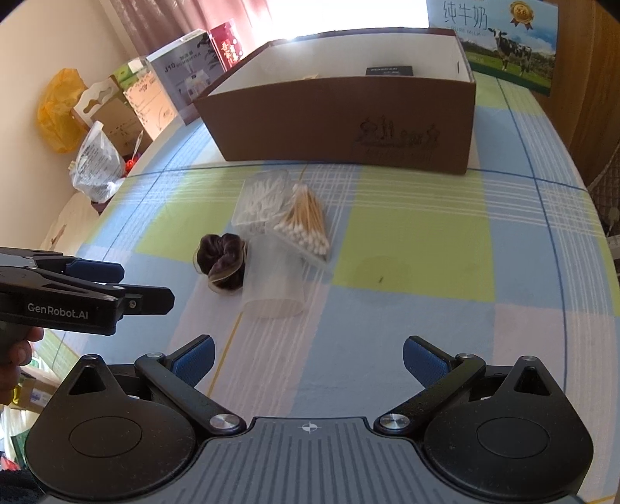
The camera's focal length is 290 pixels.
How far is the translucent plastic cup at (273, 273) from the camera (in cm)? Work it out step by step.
Real size: about 7.4 cm
Opposite edges: (273, 236), (273, 317)
Size in pixels = 317 - 236 = 81 px
Distance from the camera = focal length * real size / size in pixels = 290 * 7.4 / 81 = 26.5 cm
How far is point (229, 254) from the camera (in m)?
0.263
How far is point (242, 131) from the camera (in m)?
0.348
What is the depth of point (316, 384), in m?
0.214
